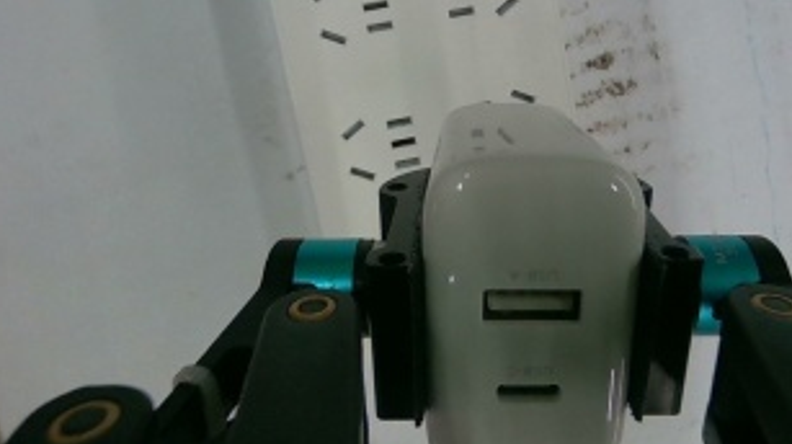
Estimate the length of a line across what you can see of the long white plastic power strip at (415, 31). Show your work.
Physical size ≈ 8.4 cm
Endpoints: (286, 60), (555, 0)
Size in the image = √((555 - 286)² + (60 - 0)²) = 276 px
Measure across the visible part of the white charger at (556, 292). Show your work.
Physical size ≈ 2.9 cm
Endpoints: (426, 292), (633, 292)
Size in the image = 633 - 426 = 207 px
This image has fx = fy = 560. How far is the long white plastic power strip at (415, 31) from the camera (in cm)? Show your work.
Distance from the camera = focal length × physical size / size in the image = 560 × 8.4 / 276 = 17.0 cm
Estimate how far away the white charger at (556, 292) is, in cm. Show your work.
Distance from the camera = focal length × physical size / size in the image = 560 × 2.9 / 207 = 7.8 cm
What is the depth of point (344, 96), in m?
0.17
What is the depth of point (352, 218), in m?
0.17
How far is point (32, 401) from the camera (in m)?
0.20
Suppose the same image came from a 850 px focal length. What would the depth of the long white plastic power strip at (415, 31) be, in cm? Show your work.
Distance from the camera = focal length × physical size / size in the image = 850 × 8.4 / 276 = 25.9 cm
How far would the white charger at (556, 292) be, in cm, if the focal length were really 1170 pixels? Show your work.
Distance from the camera = focal length × physical size / size in the image = 1170 × 2.9 / 207 = 16.4 cm
